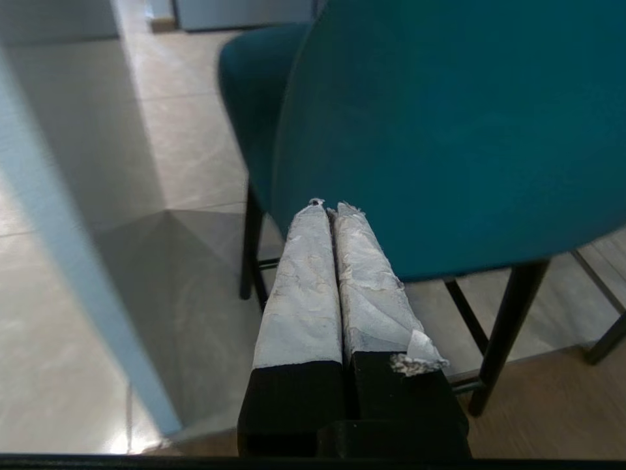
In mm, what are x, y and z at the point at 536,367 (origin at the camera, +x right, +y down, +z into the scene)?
(490, 293, 947)

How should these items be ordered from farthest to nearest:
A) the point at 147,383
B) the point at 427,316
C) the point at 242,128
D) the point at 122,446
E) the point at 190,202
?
1. the point at 190,202
2. the point at 427,316
3. the point at 122,446
4. the point at 147,383
5. the point at 242,128

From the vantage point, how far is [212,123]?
1.449 metres

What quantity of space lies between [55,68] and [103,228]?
15.8 cm

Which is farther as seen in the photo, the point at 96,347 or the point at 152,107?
the point at 152,107

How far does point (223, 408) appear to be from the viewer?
0.825m

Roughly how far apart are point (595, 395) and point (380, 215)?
0.908 metres

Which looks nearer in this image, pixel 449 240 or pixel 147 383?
pixel 449 240

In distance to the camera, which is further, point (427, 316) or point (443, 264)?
point (427, 316)

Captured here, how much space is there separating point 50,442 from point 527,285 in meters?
0.855

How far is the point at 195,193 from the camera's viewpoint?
3.976ft

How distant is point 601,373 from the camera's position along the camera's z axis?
0.953 metres

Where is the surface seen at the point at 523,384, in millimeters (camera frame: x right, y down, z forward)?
(449, 320, 921)

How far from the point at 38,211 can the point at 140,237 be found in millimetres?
320

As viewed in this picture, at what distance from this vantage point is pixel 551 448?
838 millimetres

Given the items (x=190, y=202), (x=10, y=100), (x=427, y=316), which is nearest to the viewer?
(x=10, y=100)

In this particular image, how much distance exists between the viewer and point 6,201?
1.132 meters

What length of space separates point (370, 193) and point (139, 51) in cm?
181.2

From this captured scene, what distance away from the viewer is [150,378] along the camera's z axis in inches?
23.40

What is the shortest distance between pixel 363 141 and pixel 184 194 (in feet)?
3.413

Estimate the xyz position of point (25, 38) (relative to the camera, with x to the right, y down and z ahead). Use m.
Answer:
(-0.201, -0.137, 0.282)

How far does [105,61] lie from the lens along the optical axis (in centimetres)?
56.4

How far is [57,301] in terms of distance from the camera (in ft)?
3.083
